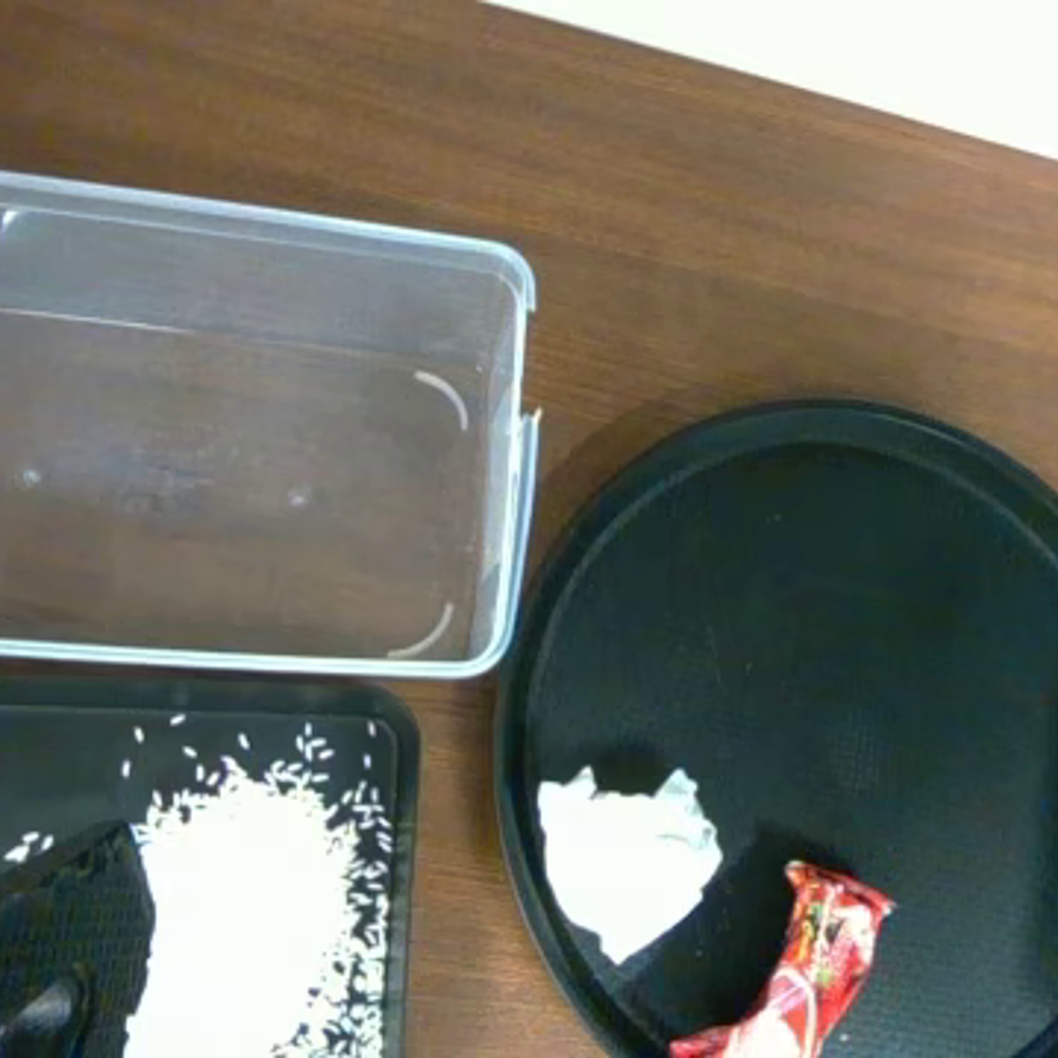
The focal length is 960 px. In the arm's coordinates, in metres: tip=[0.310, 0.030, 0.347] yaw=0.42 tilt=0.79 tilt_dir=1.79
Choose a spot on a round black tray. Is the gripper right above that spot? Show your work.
Round black tray: at (836, 627)
Where the gripper would land: (466, 841)
Gap right in the image ≈ 0.184 m
Gap up in the image ≈ 0.107 m
Image right, in the arm's axes = (cos(yaw), sin(yaw)) = (cos(0.42), sin(0.42)) = (0.913, 0.408)
Image up, in the arm's axes = (-sin(yaw), cos(yaw)) = (-0.408, 0.913)
Move = gap right × image right + gap up × image up = 0.184 × (0.913, 0.408) + 0.107 × (-0.408, 0.913) = (0.124, 0.173) m
New position = tip + move = (0.310, 0.030) + (0.124, 0.173) = (0.434, 0.203) m
Distance to move = √(0.124² + 0.173²) = 0.213 m
Lined up (within 0.02 m)? 0.213 ≥ 0.02, so no
